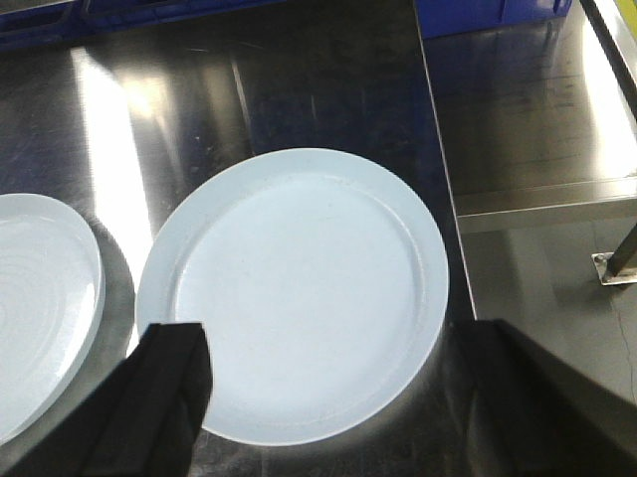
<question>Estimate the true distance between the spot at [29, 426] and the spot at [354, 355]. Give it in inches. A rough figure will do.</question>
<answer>Straight line: 8 inches.</answer>
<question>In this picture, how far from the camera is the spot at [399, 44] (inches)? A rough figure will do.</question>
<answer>Roughly 16 inches from the viewpoint.</answer>
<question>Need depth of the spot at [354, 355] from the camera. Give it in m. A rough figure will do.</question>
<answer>About 0.27 metres.</answer>
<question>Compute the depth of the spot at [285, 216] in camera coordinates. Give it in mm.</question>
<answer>Somewhere near 325 millimetres.</answer>
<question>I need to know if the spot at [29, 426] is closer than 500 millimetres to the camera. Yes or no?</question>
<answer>yes</answer>
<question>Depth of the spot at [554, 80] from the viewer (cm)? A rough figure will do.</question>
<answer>Maybe 90 centimetres.</answer>
